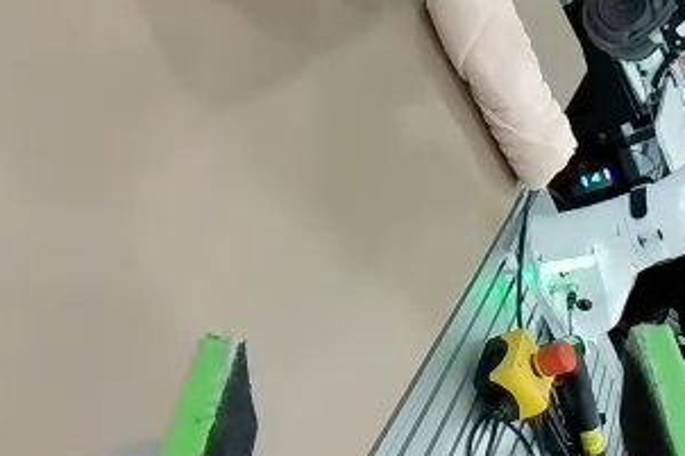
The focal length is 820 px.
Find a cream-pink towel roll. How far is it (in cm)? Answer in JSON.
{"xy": [470, 7], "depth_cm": 74.4}
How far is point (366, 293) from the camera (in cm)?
52.2
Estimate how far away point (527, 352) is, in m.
0.909
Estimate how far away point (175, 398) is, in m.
0.353
